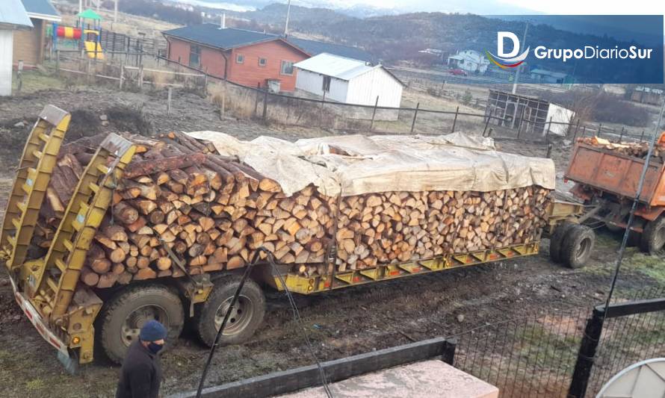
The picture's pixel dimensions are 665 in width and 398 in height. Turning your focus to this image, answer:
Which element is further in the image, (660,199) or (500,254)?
(660,199)

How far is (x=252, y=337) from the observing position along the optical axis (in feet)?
25.6

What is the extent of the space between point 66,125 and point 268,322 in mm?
3654

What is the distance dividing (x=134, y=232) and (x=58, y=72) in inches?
871

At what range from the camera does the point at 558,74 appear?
220 ft

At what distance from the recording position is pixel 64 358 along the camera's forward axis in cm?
656

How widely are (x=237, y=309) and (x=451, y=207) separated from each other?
3.84 metres

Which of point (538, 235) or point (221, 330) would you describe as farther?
point (538, 235)

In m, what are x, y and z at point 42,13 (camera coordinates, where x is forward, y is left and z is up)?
(27.34, 13.26, 8.50)

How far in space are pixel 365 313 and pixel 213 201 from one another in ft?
10.8

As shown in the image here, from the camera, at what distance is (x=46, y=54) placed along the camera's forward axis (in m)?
32.3

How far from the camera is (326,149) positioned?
9422mm

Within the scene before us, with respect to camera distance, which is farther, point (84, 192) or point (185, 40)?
point (185, 40)

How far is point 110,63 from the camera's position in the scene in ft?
98.8

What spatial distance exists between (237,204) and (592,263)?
8.94 m

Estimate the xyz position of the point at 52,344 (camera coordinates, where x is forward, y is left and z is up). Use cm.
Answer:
(630, 294, -153)

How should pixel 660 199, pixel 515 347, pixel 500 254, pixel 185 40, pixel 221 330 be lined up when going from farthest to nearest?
pixel 185 40, pixel 660 199, pixel 500 254, pixel 515 347, pixel 221 330

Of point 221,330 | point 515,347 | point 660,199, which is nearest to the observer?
point 221,330

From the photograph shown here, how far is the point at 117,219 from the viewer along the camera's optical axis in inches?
249

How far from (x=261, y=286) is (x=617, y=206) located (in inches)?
366

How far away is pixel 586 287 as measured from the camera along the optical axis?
37.2ft

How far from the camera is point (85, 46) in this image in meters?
33.7

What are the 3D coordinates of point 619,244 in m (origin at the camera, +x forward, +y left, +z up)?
(14.48, -6.95, -1.10)
